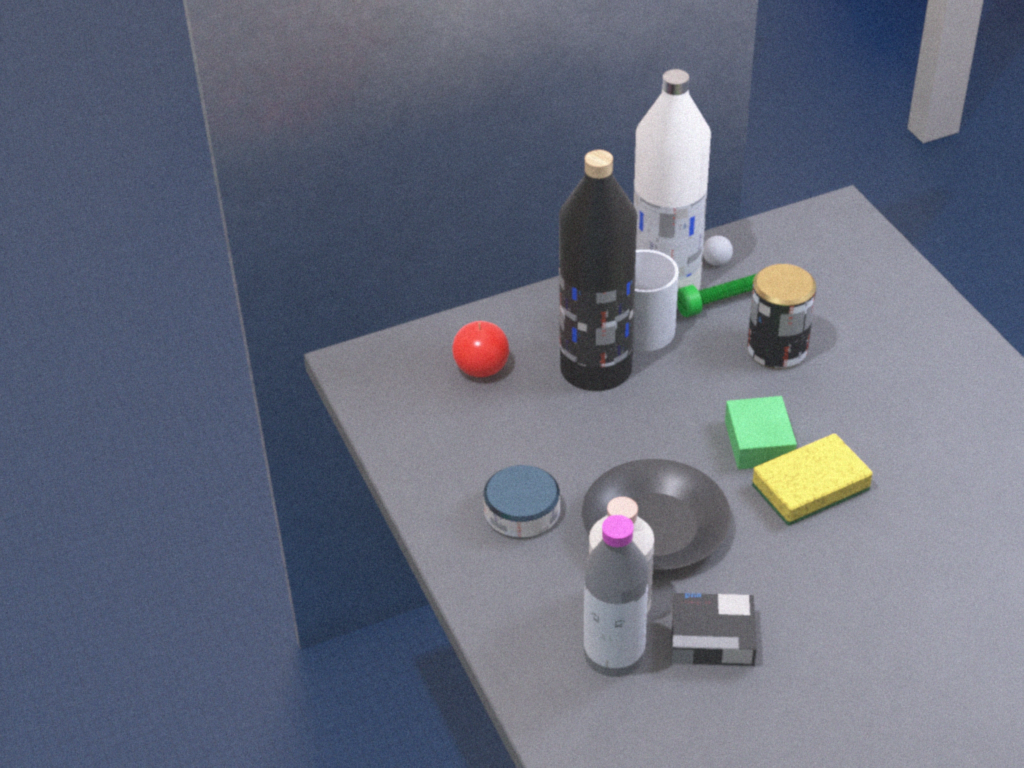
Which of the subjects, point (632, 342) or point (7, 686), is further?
point (7, 686)

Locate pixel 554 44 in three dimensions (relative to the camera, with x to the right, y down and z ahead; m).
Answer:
(0.058, -0.465, 2.355)

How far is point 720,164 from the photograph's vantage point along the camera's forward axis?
2634 millimetres

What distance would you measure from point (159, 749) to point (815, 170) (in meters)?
1.997

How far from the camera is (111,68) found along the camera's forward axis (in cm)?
428.9

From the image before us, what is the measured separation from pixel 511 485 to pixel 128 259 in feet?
6.738

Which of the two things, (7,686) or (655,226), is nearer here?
(655,226)

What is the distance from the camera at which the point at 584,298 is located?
196.2 centimetres

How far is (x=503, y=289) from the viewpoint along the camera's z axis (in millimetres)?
2611

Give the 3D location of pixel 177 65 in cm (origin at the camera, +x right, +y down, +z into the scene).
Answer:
(-83.5, -79.5, 429.2)

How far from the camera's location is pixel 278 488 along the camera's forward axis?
268.3 centimetres

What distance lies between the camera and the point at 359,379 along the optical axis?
2.085 metres

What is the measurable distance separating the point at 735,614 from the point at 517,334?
1.712 ft

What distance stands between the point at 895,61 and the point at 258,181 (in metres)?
2.377

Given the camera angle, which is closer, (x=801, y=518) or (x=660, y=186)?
(x=801, y=518)

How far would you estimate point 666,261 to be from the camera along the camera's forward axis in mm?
2093

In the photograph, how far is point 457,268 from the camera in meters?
2.545
